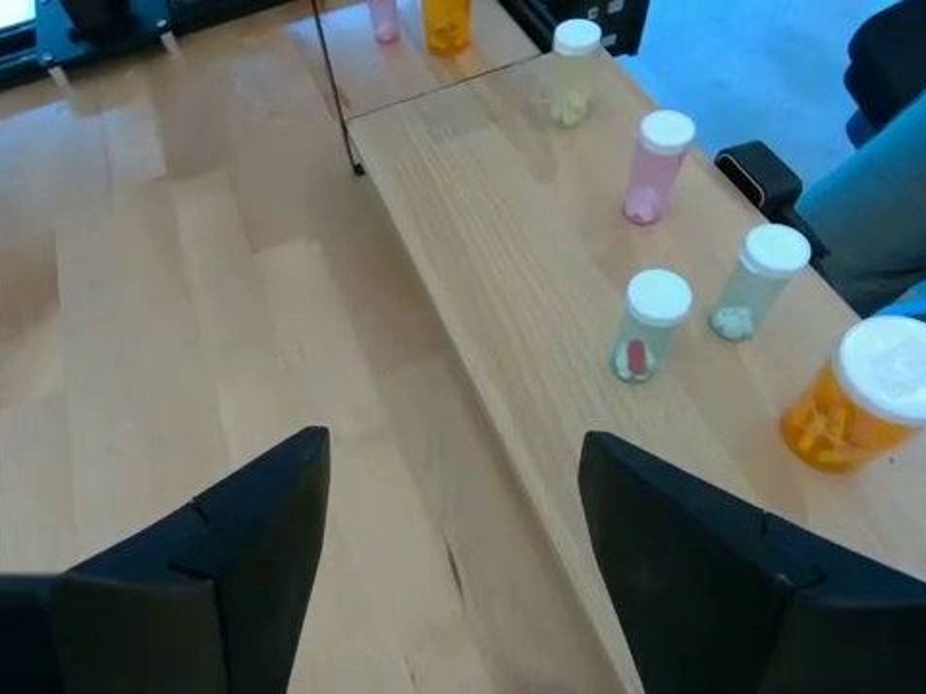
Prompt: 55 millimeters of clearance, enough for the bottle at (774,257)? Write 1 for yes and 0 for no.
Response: 1

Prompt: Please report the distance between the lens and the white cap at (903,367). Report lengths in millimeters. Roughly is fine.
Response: 231 millimeters or so.

